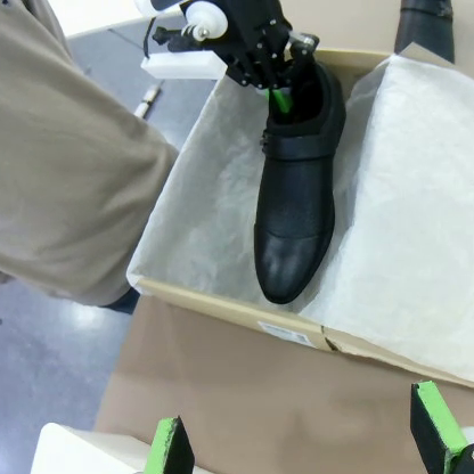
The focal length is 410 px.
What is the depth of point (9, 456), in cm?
172.5
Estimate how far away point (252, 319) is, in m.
0.389
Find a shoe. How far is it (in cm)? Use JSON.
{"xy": [294, 219], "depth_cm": 40.5}
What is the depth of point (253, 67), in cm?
38.7
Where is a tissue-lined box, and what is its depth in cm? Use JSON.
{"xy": [284, 325], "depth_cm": 35.5}
